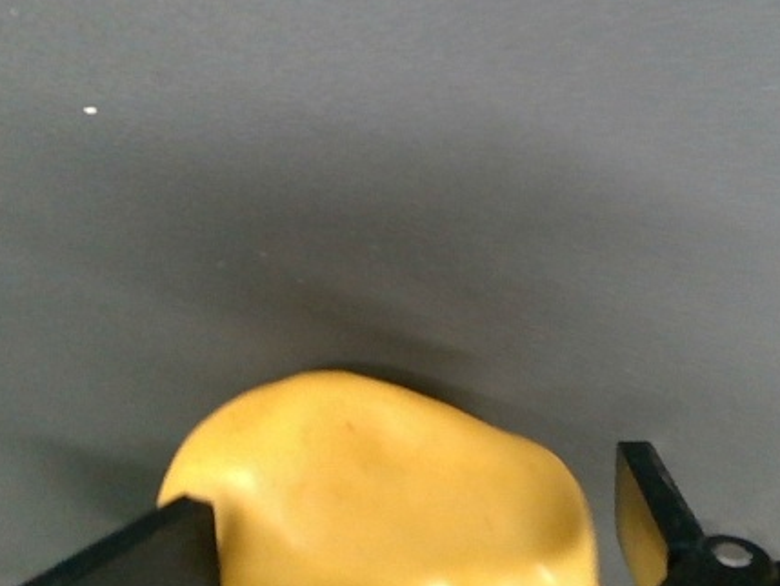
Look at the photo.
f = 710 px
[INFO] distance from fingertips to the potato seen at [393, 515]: 3 cm
